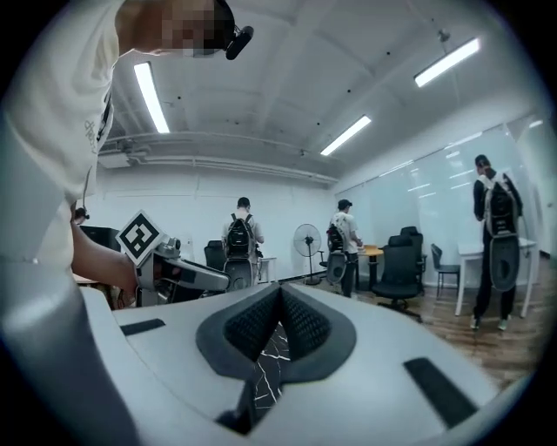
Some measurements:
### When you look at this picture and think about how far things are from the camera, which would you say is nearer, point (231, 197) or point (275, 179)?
Point (231, 197)

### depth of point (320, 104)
About 6.9 ft

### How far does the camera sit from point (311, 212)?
About 12.2 ft

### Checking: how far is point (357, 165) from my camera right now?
About 9.9 ft

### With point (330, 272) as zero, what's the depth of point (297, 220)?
About 5.3 ft

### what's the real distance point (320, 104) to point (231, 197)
About 9.3 ft

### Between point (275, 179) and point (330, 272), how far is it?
About 8.8 ft

